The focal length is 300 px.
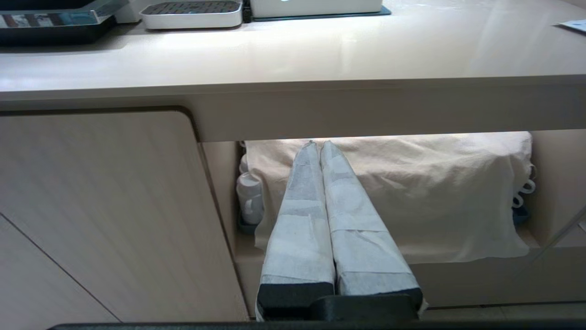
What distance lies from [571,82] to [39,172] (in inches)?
33.51

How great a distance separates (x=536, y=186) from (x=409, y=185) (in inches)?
14.31

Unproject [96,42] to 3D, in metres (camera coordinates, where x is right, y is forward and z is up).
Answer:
(-0.361, 0.532, 0.224)

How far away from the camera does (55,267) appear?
0.702 meters

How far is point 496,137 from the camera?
0.755 m

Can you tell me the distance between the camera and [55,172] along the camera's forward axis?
49.4cm

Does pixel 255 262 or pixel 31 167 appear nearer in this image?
pixel 31 167

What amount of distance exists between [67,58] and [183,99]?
0.232 m

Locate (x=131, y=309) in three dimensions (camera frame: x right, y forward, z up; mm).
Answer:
(-500, 893, -437)

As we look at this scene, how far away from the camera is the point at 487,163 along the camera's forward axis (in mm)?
719

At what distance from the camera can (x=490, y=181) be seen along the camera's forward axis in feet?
2.383

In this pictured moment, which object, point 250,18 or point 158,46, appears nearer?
point 158,46

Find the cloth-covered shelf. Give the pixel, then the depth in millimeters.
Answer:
(412, 193), 742 millimeters

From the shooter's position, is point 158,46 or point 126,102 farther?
point 158,46

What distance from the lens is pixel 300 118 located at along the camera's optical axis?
17.99 inches

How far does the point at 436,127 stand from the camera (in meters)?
0.479

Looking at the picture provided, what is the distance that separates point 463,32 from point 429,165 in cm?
31.4

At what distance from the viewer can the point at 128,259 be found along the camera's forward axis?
695 millimetres
